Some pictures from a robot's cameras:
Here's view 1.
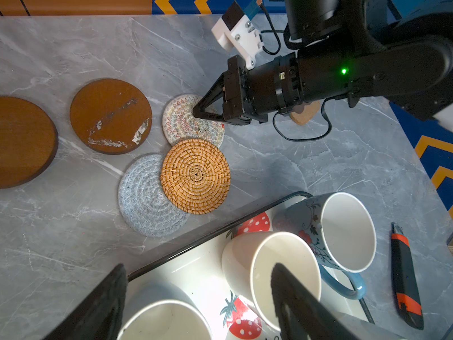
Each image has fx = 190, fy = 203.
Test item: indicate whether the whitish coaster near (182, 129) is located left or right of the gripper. Left.
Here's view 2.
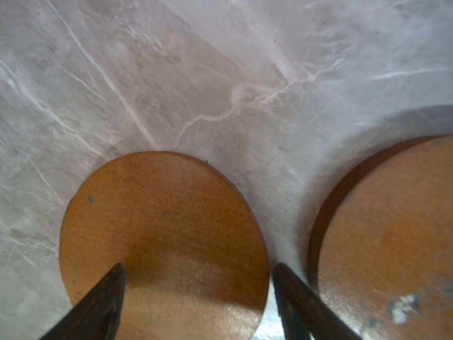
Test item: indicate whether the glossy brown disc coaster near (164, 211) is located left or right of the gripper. Left.
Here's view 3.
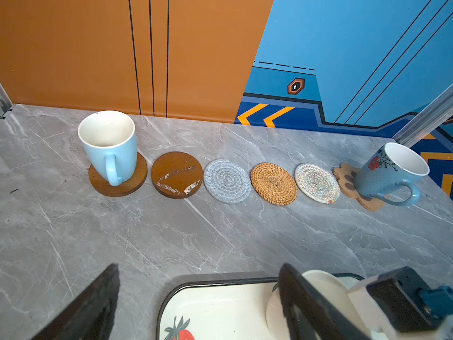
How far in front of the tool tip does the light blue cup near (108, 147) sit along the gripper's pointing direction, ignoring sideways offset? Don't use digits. Twenty centimetres.
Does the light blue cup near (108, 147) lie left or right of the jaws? Left.
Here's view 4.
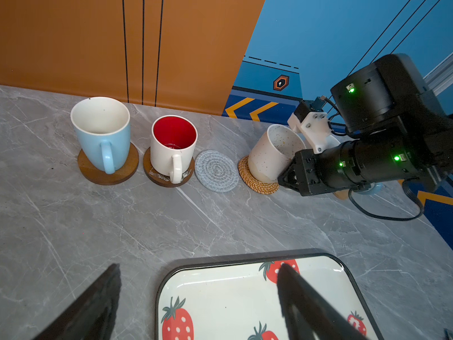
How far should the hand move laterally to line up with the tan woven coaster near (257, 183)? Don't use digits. Right: fourteen centimetres.
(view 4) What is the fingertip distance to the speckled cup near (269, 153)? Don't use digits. Thirty-two centimetres.
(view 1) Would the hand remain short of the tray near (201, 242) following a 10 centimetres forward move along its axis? Yes.
